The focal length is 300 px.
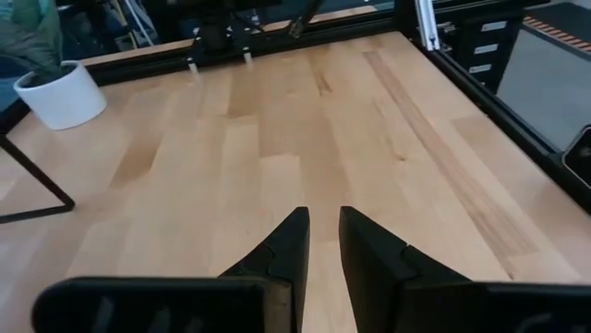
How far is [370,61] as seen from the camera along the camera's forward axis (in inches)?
20.05

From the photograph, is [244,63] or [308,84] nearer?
[308,84]

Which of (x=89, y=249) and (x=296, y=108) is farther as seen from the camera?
(x=296, y=108)

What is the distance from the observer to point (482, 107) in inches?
14.91

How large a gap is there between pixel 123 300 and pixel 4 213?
466 mm

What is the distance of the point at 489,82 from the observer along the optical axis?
26.79 inches

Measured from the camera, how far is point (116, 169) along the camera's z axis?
1.275 ft

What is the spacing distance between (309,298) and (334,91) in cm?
31.7

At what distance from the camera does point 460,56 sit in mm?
628

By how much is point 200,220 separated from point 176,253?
1.58 inches

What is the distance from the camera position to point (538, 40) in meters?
2.283

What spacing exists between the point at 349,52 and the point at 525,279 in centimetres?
44.9

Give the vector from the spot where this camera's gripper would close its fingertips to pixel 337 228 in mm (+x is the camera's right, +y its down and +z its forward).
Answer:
(26, 35, 168)

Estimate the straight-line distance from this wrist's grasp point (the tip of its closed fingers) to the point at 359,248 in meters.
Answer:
0.030

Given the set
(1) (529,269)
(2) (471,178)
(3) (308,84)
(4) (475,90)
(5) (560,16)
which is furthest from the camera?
(5) (560,16)

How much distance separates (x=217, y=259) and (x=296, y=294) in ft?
0.746

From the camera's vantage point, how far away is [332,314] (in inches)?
8.76

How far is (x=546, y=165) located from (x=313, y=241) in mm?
244

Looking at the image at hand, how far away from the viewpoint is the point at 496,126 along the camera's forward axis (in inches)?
13.74

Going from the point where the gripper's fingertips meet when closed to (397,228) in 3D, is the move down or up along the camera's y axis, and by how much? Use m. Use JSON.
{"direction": "down", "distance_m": 0.033}

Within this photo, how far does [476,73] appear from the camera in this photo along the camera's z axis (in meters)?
0.660

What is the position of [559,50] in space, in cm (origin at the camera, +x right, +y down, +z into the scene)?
(187.8, -85.7, 213.0)

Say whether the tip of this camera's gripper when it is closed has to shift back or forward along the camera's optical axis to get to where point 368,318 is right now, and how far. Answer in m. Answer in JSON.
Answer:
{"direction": "back", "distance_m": 0.034}

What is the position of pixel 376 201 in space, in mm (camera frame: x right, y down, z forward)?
(77, 31, 294)

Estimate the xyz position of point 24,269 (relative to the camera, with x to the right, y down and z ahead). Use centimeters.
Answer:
(-27.0, 9.8, 29.2)

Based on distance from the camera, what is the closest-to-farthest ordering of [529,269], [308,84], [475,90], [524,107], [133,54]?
[529,269], [475,90], [308,84], [133,54], [524,107]

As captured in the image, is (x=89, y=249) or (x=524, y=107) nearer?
(x=89, y=249)
